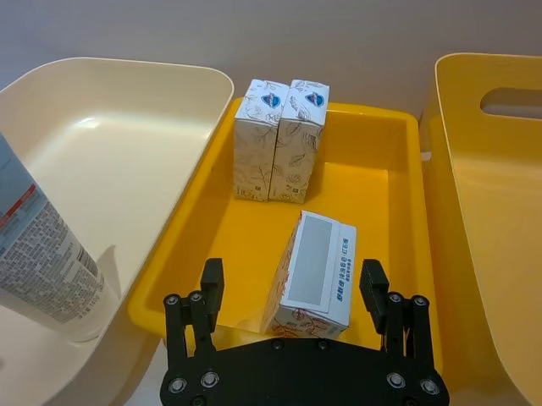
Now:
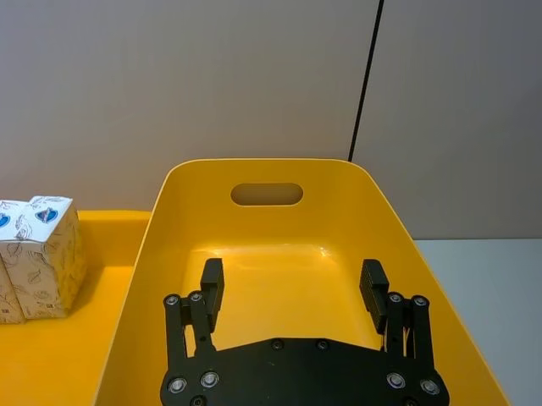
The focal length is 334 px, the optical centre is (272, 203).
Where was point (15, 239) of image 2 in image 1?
[297, 119]
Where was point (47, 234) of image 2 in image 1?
[322, 118]
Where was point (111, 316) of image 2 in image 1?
[343, 210]
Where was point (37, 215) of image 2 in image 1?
[307, 98]
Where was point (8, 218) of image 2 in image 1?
[278, 98]
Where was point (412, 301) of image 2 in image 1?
on the gripper
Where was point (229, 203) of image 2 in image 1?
[476, 109]
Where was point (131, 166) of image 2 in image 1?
[377, 56]
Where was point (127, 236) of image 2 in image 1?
[362, 133]
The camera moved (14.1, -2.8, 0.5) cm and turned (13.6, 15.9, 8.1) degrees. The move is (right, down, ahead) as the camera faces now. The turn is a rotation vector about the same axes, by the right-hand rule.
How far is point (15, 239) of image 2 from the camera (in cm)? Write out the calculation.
Same point in image 1: (297, 119)
Lens distortion: small
With the camera's turn undone = (297, 119) rotated by (-13.6, -15.9, -8.1) degrees = (197, 203)
Disparity in x = 197 - 15 = 182 px
Pixels from centre = 197 - 272 = -75 px
Depth = (focal length × move right - pixels from centre × move ahead) / disparity = (334 × 14.1 - (-75) × 0.5) / 182 = (4709.4 - (-37.5)) / 182 = 4746.9 / 182 = 26.1 cm
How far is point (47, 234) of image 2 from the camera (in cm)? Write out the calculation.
Same point in image 1: (322, 118)
Lens distortion: small
With the camera's turn undone = (322, 118) rotated by (-13.6, -15.9, -8.1) degrees = (222, 200)
Disparity in x = 222 - 47 = 175 px
Pixels from centre = 222 - 272 = -50 px
Depth = (focal length × move right - pixels from centre × move ahead) / disparity = (334 × 14.1 - (-50) × 0.5) / 175 = (4709.4 - (-25)) / 175 = 4734.4 / 175 = 27.1 cm
